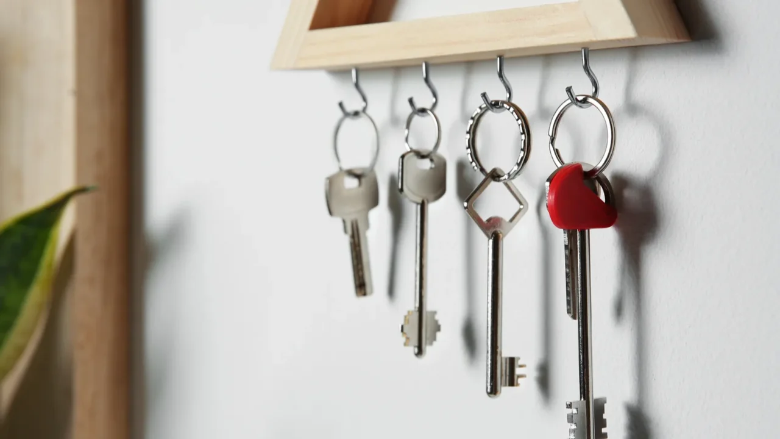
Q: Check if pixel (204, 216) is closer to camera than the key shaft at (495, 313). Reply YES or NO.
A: NO
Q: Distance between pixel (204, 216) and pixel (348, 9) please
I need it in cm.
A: 13.5 cm
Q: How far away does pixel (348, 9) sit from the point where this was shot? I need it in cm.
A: 48.6 cm
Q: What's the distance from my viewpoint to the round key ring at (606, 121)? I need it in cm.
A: 41.3 cm
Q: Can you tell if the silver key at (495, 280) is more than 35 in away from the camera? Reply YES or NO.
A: NO
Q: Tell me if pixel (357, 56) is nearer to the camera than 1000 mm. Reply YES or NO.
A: YES
